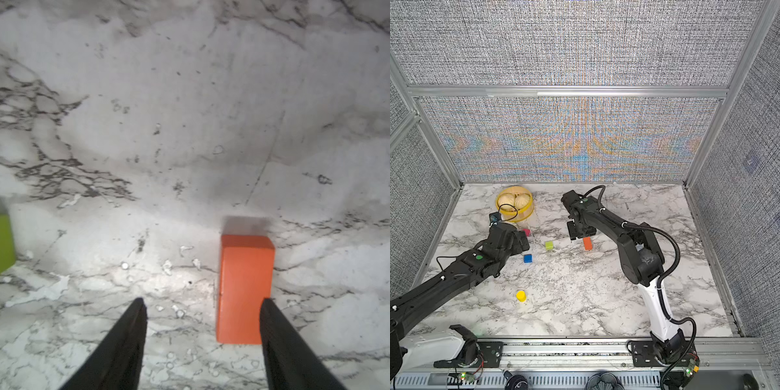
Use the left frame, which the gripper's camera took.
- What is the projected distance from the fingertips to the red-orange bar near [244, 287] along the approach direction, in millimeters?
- 25 mm
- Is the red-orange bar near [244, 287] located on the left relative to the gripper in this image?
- no
